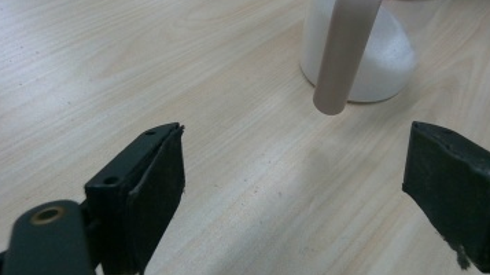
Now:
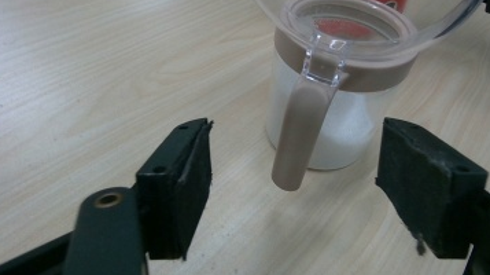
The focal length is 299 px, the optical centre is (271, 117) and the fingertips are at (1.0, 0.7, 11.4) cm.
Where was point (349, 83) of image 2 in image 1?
out of view
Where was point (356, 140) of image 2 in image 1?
[400, 67]
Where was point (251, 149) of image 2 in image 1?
[287, 85]
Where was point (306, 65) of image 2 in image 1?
out of view
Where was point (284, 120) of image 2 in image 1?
[328, 34]
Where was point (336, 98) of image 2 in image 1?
[383, 9]
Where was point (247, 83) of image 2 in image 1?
[277, 26]
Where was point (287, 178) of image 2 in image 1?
[330, 99]
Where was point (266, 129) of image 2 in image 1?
[301, 66]
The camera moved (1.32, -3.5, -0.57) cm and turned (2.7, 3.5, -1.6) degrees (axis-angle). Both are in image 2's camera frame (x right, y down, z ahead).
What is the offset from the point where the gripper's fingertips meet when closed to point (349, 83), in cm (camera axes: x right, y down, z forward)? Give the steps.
In image 1: out of view, so can't triangulate
Depth ≈ 14.5 cm
Right of the camera = (x − centre x) × depth ÷ focal length = (349 − 271) × 14.5 ÷ 299 = 3.8 cm
Down from the camera = (y − centre y) × depth ÷ focal length = (83 − 117) × 14.5 ÷ 299 = -1.6 cm
From the fingertips = (right, down, depth) − fingertips = (3.8, -1.6, 14.5) − (1.0, 0.7, 11.4) = (2.8, -2.3, 3.1) cm
Between the fingers? no
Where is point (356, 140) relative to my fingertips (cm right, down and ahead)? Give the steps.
In image 1: (400, 67)
Lens distortion: small
With the camera's turn undone = (400, 67) rotated by (-2.7, -3.5, 1.6) degrees = (379, 86)
Shift in y = 86 − 140 = -54 px
Pixels from centre = 86 − 117 = -31 px
Depth = (focal length × move down − pixels from centre × move ahead) ÷ shift = (299 × (-3.5) − (-31) × (-0.57)) ÷ (-54) = (-1046.5 − 17.67) ÷ (-54) = -1064.17 ÷ (-54) = 19.7 cm
Right of the camera = (x − centre x) × depth ÷ focal length = (356 − 271) × 19.7 ÷ 299 = 5.6 cm
Down from the camera = (y − centre y) × depth ÷ focal length = (140 − 117) × 19.7 ÷ 299 = 1.5 cm
From the fingertips = (right, down, depth) − fingertips = (5.6, 1.5, 19.7) − (1.0, 0.7, 11.4) = (4.6, 0.8, 8.3) cm
Between the fingers? no
